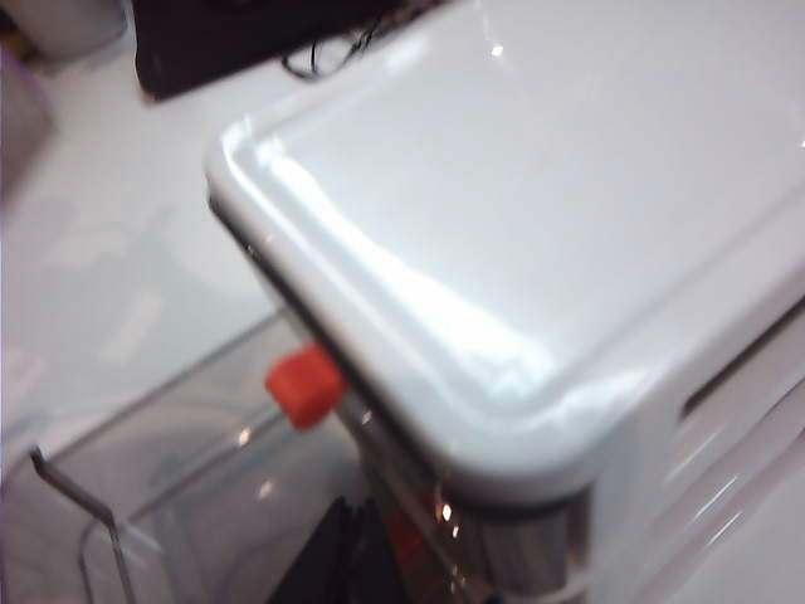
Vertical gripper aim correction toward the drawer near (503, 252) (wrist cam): Up
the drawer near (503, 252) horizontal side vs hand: Right
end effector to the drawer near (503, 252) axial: 0.04 m
